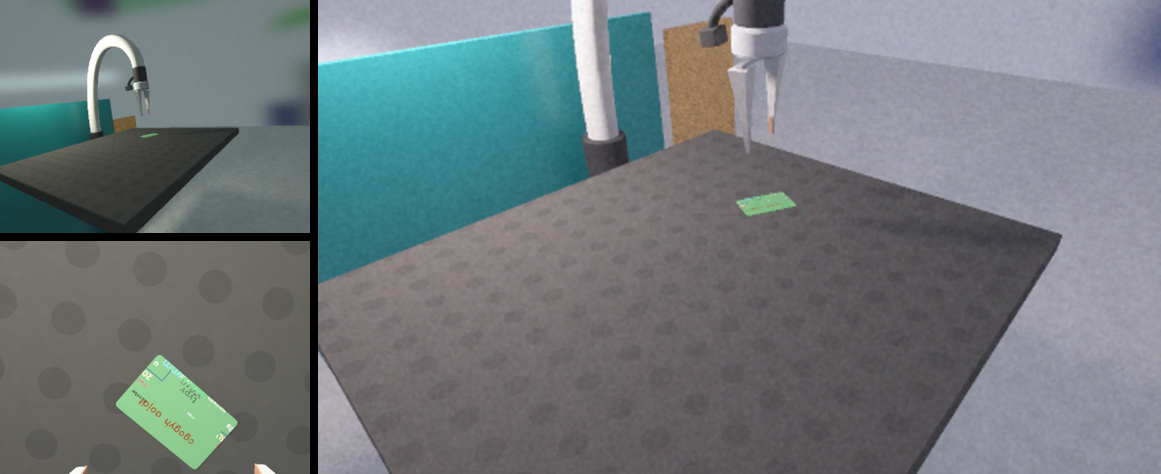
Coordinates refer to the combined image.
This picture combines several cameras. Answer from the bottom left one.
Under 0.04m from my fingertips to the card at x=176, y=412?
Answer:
No.
